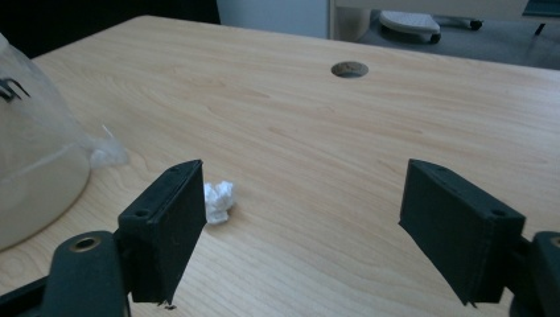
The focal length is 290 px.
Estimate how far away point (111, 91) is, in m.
0.408
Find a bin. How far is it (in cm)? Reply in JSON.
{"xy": [32, 164], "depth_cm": 20.8}
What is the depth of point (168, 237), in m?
0.070
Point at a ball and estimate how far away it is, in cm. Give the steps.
Position in the image: (219, 200)
Endpoints: (218, 184), (218, 223)
Size in pixels = 223 − 184 = 39 px
Physical size ≈ 3.1 cm
Distance from the camera = focal length × physical size ÷ size in pixels = 290 × 3.1 ÷ 39 = 23.1 cm
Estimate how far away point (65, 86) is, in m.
0.434
